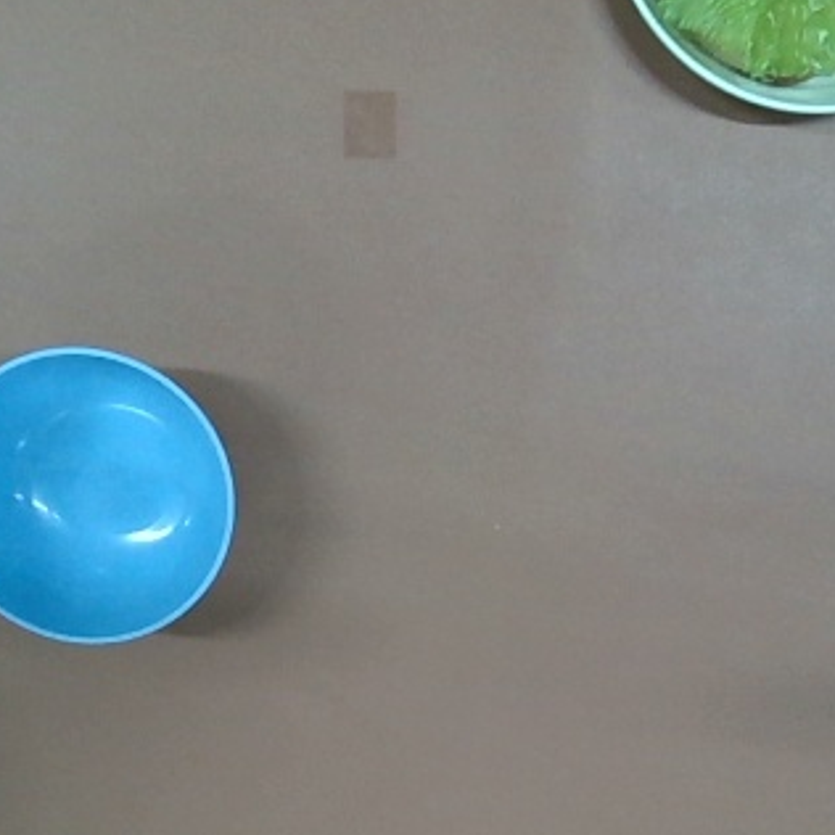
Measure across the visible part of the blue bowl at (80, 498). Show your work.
True size ~ 13.3 cm
Edge pixels: (84, 350), (84, 643)
Size in the image = 643 - 350 = 293 px
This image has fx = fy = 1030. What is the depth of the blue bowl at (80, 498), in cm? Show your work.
Depth = focal length * true size / size in the image = 1030 * 13.3 / 293 = 46.8 cm
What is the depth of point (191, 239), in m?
0.48
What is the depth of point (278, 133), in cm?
47.4
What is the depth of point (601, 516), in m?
0.52
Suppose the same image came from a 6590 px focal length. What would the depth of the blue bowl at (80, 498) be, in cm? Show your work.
Depth = focal length * true size / size in the image = 6590 * 13.3 / 293 = 299.1 cm
